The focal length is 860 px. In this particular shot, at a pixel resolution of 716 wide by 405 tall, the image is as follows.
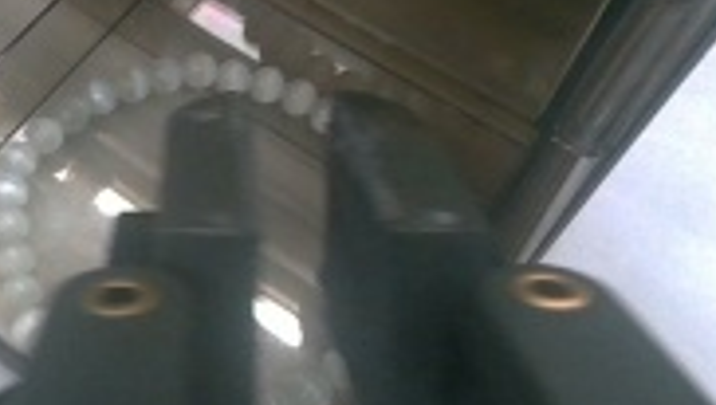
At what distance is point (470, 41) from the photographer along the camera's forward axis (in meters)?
0.099

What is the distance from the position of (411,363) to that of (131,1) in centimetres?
9.5

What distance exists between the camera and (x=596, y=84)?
0.091 meters

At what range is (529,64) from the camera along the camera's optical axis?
96 millimetres

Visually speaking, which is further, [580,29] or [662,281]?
[662,281]

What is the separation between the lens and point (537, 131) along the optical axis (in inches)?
3.99

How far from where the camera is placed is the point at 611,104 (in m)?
0.092

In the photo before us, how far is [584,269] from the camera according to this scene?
139 millimetres

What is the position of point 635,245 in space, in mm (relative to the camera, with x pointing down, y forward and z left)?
(7, 142, -42)

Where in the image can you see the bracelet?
(80, 119)

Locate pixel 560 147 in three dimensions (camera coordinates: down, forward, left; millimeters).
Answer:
(-6, 101, -22)

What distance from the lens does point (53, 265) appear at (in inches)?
4.76

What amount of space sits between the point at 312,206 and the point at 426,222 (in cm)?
5.0

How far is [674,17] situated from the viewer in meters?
0.079

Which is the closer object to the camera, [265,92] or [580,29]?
[580,29]

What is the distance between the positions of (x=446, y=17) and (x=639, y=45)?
2.3cm

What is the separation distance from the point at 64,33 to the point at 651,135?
0.101m
